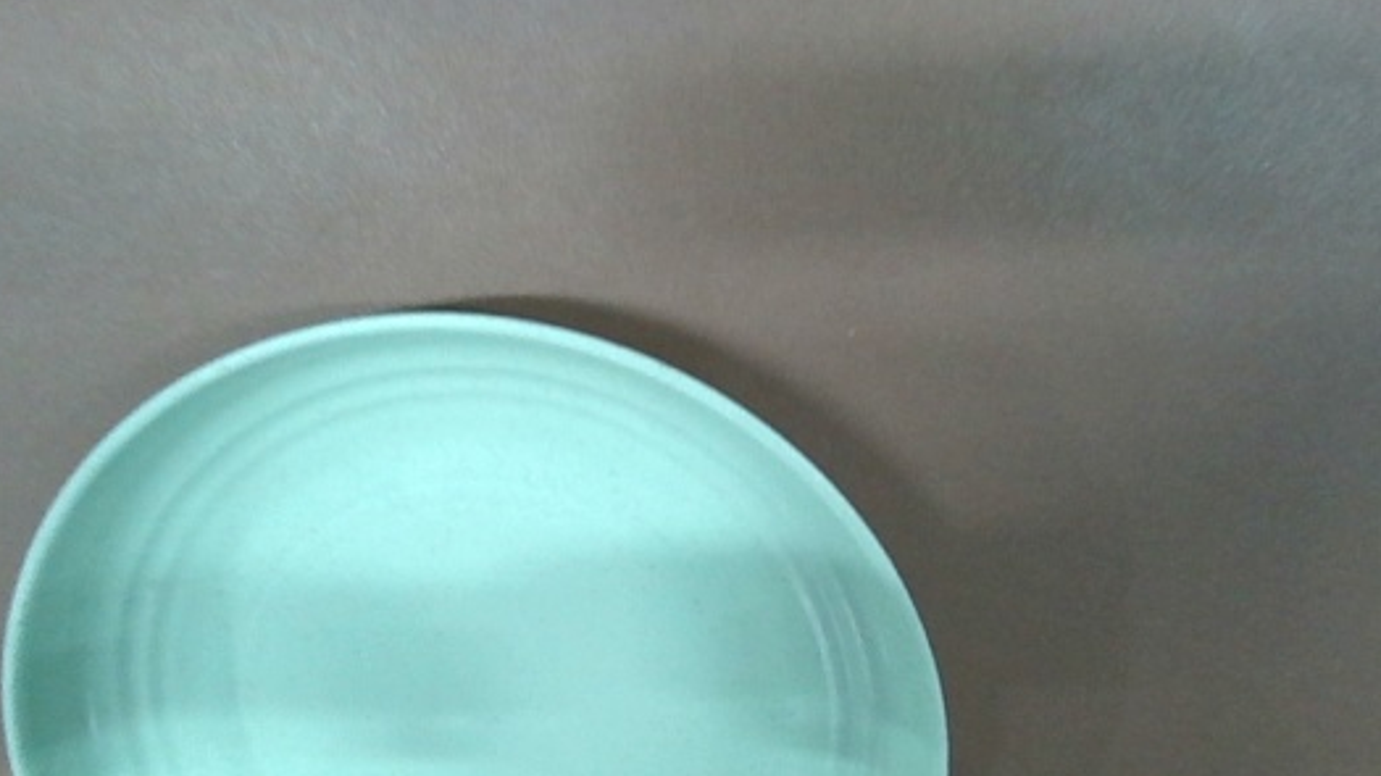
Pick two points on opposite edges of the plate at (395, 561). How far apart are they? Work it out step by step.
Real span: about 18.6 cm
Edge pixels: (9, 635), (924, 635)
Span in pixels = 924 - 9 = 915 px
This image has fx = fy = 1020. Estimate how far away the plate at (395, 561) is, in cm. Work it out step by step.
Distance = focal length * real span / span in pixels = 1020 * 18.6 / 915 = 20.7 cm
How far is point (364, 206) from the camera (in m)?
0.204
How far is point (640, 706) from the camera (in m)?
0.231
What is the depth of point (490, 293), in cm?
20.8
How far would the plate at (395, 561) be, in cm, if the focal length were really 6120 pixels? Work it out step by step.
Distance = focal length * real span / span in pixels = 6120 * 18.6 / 915 = 124.4 cm
